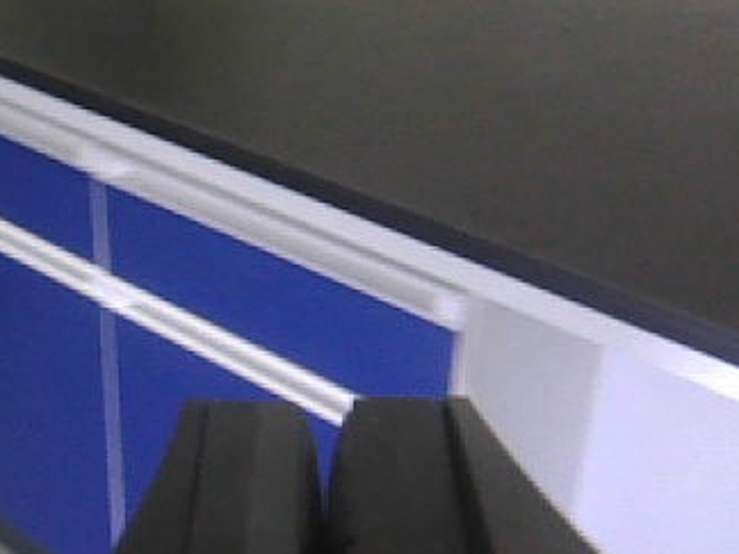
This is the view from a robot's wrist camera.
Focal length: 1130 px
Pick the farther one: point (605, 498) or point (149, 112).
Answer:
My answer is point (605, 498).
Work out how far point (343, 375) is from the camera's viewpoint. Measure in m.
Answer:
Point (343, 375) sits about 0.94m away.
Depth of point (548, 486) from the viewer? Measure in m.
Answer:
I'd say 0.99m.
